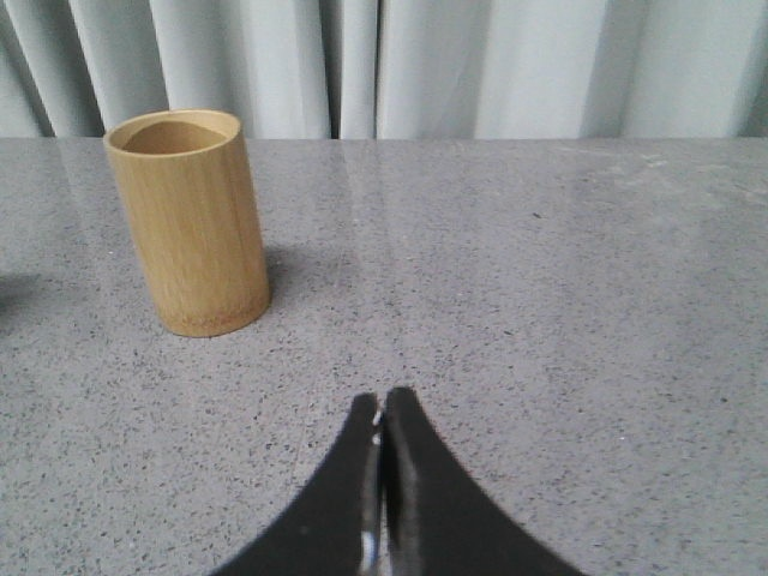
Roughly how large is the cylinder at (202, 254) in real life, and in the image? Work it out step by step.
Actual size: about 14.8 cm
Opposite edges: (166, 112), (222, 333)
Size in the image = sqrt((222 - 166)^2 + (333 - 112)^2) = 228 px
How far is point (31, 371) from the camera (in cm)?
36.8
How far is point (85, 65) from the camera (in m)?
0.705
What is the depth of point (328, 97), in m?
0.699
